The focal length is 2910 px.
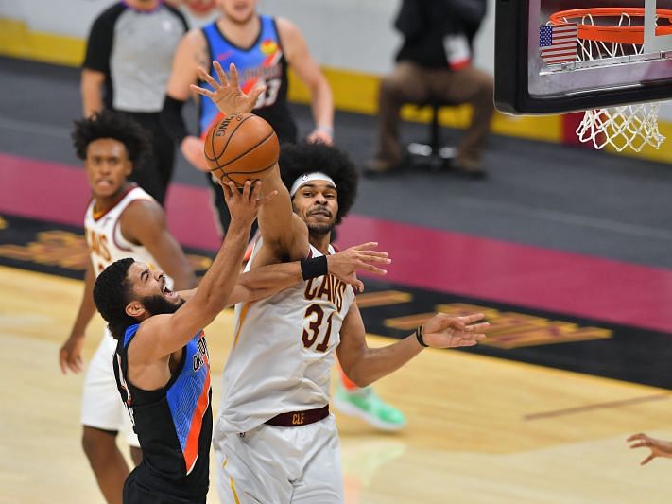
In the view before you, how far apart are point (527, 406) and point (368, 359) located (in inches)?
228

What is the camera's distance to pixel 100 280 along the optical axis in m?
9.27

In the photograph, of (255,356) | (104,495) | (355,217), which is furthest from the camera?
(355,217)

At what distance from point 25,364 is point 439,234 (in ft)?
21.7

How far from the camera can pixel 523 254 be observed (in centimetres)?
2175

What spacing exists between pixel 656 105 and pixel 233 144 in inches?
101

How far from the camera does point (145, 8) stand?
58.0 ft

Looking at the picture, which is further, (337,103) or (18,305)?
(337,103)

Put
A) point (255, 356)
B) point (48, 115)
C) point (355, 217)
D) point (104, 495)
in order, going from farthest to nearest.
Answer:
1. point (48, 115)
2. point (355, 217)
3. point (104, 495)
4. point (255, 356)

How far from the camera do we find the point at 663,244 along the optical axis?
22620mm

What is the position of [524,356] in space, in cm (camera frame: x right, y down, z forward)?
(113, 62, 1748)

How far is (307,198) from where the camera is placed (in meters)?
10.0

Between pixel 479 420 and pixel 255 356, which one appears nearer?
pixel 255 356

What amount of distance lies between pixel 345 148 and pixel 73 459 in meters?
13.5

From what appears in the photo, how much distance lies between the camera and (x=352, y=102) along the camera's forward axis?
102 ft

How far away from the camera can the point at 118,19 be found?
57.5 ft

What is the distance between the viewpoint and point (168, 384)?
9.27 meters

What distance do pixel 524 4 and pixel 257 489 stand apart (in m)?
1.93

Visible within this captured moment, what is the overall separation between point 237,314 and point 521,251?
1212 cm

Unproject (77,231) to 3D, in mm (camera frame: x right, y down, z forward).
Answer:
(-1937, -156, 21847)

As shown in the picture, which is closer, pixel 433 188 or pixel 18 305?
pixel 18 305

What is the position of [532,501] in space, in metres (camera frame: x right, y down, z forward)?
(0.91, 1.15, 13.46)

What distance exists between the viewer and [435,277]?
67.0ft
